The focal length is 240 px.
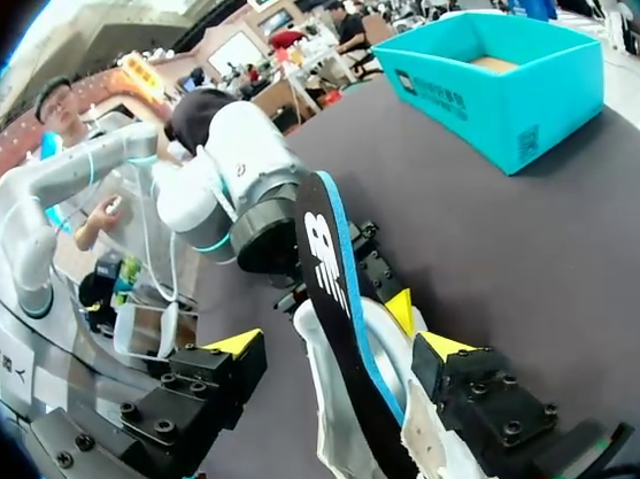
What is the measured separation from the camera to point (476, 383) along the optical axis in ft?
0.186

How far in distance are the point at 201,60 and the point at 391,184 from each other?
284.38 inches

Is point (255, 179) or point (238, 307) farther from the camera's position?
point (238, 307)

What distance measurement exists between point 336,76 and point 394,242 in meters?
2.449

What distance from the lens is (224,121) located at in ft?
0.975

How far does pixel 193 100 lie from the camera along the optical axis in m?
1.020

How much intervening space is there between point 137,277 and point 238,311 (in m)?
1.741

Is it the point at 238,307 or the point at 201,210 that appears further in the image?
the point at 238,307

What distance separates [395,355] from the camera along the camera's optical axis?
149 mm

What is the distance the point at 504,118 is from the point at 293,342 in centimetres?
37.6

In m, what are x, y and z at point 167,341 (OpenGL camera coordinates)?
(-1.113, -0.714, -1.373)

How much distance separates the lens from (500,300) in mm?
181

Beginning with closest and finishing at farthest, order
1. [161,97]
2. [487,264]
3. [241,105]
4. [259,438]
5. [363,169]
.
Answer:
[487,264]
[259,438]
[241,105]
[363,169]
[161,97]

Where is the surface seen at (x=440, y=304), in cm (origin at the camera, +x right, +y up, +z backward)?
(12.3, -6.7, -22.0)

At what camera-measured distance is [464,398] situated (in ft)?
0.173

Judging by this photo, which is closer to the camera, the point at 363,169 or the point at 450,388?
the point at 450,388

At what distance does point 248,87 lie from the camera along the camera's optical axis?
7.331ft

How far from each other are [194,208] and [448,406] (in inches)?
12.72

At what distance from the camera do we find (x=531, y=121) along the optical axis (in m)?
0.170

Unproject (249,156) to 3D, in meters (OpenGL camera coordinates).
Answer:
(-0.081, 0.094, -0.258)

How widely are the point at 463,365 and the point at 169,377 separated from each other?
0.106 meters

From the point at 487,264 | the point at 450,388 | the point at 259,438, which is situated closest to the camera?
the point at 450,388

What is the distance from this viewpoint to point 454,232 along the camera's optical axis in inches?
9.84
